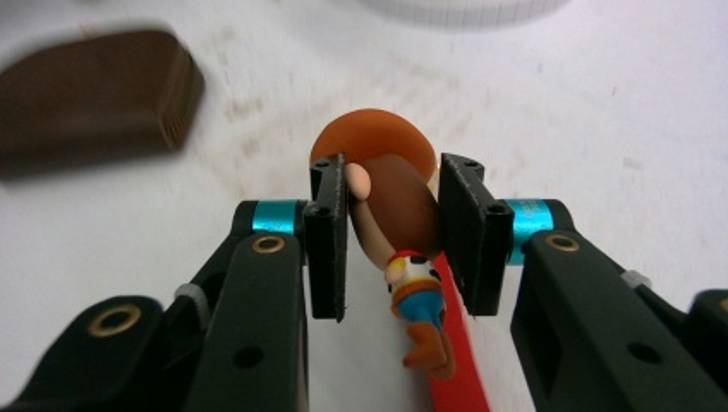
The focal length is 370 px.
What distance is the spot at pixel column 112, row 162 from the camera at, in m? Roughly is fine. It's roughly 0.19 m from the lens.
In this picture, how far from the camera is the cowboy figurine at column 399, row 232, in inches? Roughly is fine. Around 4 in.
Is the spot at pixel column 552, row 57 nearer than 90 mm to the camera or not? No.
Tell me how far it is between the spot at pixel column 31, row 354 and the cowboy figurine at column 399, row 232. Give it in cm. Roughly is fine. It comes to 15 cm.
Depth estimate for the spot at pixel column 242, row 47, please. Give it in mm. Close to 238 mm.
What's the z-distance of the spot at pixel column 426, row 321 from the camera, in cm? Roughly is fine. 8 cm.
